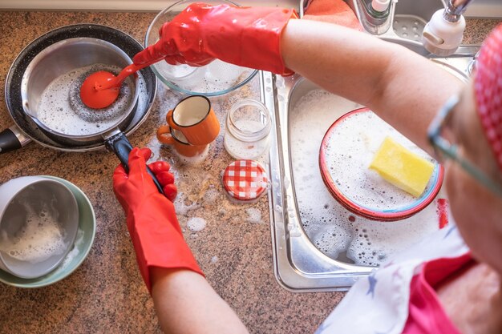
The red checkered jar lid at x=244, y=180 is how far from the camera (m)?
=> 1.162
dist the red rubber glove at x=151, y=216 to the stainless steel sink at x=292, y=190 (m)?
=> 0.255
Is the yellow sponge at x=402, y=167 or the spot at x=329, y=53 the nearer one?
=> spot at x=329, y=53
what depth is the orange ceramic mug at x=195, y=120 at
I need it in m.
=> 1.158
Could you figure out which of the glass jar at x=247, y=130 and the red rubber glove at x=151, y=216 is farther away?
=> glass jar
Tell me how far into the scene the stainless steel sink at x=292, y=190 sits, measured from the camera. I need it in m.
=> 1.188
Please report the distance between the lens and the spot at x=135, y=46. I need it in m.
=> 1.230
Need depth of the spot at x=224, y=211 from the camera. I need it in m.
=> 1.151
